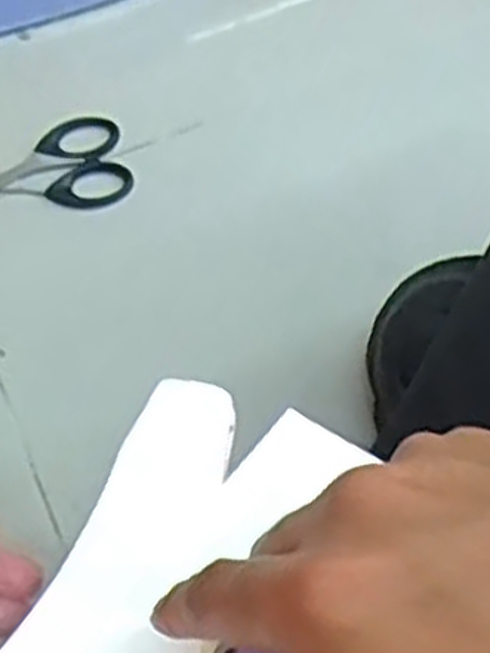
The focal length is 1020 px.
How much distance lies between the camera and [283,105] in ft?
2.051

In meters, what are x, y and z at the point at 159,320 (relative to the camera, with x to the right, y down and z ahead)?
(-0.048, -0.003, 0.566)

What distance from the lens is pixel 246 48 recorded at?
2.134ft

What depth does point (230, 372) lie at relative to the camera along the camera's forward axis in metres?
0.558

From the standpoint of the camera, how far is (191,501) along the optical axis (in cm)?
33.5

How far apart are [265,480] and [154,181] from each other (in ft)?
0.965

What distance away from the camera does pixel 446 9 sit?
2.200ft

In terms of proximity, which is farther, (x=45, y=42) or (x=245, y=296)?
(x=45, y=42)

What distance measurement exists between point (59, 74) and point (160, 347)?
0.187 m

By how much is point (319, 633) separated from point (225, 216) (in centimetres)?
40.6

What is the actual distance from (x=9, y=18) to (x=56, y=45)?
32 mm

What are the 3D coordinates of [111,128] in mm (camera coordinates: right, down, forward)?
(-78, -116, 605)

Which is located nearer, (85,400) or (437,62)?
(85,400)

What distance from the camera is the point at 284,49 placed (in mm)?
650

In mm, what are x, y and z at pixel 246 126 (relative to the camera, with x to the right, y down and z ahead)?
(1, -119, 614)

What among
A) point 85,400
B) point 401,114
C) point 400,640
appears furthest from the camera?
point 401,114

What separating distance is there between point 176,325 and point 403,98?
0.209 m

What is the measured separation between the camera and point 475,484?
0.221 meters

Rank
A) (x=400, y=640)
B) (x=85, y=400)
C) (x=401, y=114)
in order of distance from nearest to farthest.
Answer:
1. (x=400, y=640)
2. (x=85, y=400)
3. (x=401, y=114)

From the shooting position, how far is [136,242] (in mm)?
578

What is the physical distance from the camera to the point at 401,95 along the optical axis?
2.097 feet
